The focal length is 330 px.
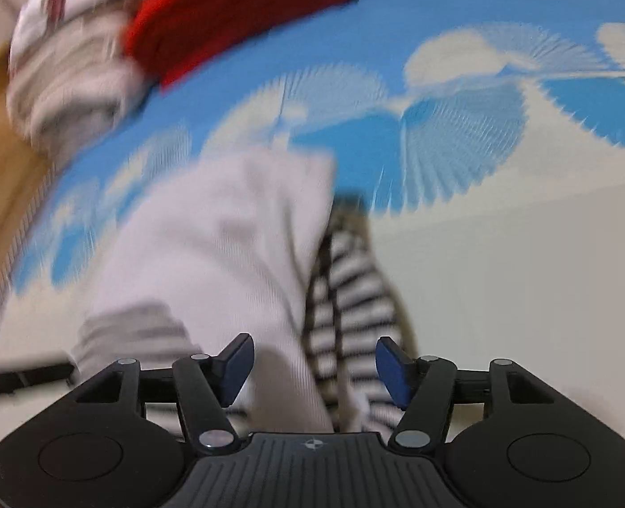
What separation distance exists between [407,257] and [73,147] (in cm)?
112.1

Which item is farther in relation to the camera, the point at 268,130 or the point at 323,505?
the point at 268,130

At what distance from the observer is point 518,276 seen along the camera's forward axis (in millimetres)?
194

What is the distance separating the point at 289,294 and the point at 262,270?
0.089 feet

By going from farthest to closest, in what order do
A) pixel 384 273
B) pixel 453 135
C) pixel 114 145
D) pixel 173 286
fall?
pixel 114 145
pixel 453 135
pixel 384 273
pixel 173 286

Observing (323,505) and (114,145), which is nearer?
(323,505)

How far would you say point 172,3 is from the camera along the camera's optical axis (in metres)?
0.52

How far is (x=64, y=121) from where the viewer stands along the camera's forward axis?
2.497 feet

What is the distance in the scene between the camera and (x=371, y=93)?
1.187ft

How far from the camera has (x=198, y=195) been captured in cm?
22.6

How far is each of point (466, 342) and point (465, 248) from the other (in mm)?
68

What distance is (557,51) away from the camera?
274mm

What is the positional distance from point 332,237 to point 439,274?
0.265 ft

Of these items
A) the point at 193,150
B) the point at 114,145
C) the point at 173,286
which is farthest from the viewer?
the point at 114,145

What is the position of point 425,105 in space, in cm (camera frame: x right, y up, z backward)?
(11.9, 15.9, -31.3)

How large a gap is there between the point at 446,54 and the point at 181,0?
22.23 inches

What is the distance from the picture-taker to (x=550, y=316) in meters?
0.17

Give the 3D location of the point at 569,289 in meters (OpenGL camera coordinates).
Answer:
(0.171, -0.022, -0.171)

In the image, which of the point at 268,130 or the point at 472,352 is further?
the point at 268,130

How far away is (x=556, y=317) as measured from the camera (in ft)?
0.55

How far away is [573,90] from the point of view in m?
0.24

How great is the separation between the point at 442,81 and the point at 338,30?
0.985ft

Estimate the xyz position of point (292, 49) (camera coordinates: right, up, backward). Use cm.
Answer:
(-3.9, 38.3, -53.6)
